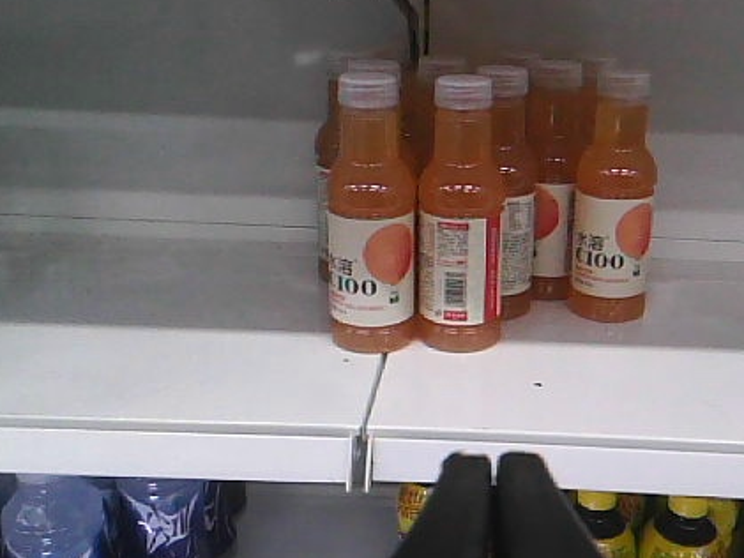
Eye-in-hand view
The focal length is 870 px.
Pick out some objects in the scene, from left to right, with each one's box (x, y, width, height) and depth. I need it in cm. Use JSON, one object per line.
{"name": "orange sauce bottle", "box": [315, 55, 33, 226], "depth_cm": 71.9}
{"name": "orange sauce bottle", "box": [329, 72, 86, 281], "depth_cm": 60.5}
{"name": "orange sauce bottle", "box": [346, 58, 75, 122], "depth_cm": 61.8}
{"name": "orange sauce bottle", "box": [403, 55, 64, 116], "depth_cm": 66.7}
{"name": "orange sauce bottle", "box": [419, 74, 86, 277], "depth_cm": 61.0}
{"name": "orange sauce bottle", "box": [477, 65, 58, 255], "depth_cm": 65.1}
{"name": "orange sauce bottle", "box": [528, 60, 55, 240], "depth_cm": 70.7}
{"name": "orange sauce bottle", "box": [569, 69, 88, 254], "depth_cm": 67.3}
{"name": "orange sauce bottle", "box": [580, 57, 37, 90], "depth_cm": 70.5}

